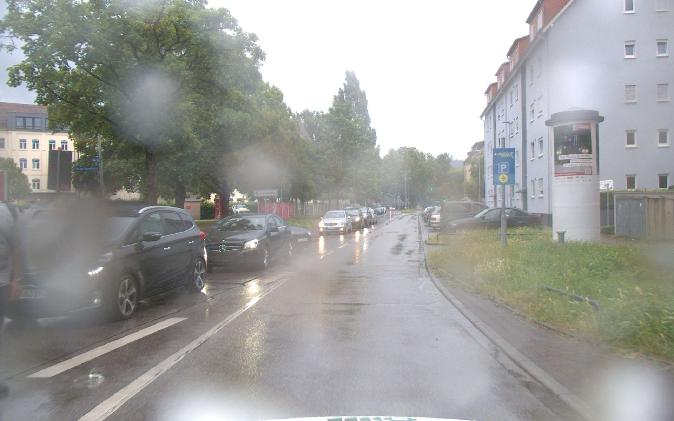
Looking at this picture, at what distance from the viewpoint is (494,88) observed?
218 ft

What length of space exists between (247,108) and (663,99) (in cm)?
2649

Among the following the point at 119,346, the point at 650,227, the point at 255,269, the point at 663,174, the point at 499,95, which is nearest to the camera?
the point at 119,346

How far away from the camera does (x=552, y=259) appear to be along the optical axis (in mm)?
11275

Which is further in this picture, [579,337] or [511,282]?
[511,282]

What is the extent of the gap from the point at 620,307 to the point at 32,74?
644 inches

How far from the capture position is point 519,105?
48.6 metres

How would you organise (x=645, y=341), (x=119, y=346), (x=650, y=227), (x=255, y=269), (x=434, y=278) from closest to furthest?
1. (x=645, y=341)
2. (x=119, y=346)
3. (x=434, y=278)
4. (x=255, y=269)
5. (x=650, y=227)

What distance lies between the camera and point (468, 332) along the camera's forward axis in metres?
7.33

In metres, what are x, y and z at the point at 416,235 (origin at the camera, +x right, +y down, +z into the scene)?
(4.29, 1.58, 33.04)

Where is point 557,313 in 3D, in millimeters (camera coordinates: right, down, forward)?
(2807, 1332, 7414)

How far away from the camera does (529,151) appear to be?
44293mm

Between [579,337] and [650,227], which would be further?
[650,227]

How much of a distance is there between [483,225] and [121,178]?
1907 centimetres

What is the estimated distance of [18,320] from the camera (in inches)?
189

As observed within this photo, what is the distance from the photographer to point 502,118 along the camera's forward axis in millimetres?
57934

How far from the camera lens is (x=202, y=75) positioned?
17.1 m

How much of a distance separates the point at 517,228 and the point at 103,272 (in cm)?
2116

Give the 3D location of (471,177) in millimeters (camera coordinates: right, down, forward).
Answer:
(18251, -3995, 79881)

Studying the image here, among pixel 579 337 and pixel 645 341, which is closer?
pixel 645 341

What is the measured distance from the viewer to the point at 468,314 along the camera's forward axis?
8.33 meters

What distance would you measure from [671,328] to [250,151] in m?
29.6

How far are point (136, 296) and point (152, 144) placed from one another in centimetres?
1058
